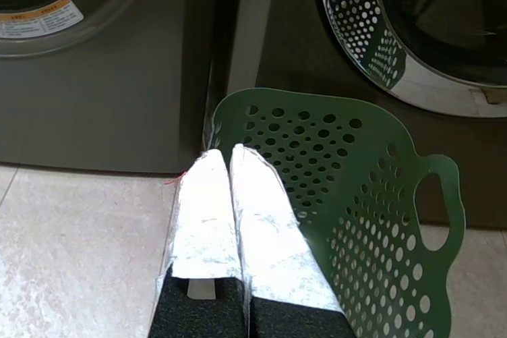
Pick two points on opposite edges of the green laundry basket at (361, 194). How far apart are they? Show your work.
True size ≈ 35.5 cm
Edges: (288, 92), (450, 317)
Apparent size = √((450 - 288)² + (317 - 92)²) = 277 px
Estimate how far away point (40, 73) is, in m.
0.724
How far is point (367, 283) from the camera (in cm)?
65.7
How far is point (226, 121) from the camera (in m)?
0.657
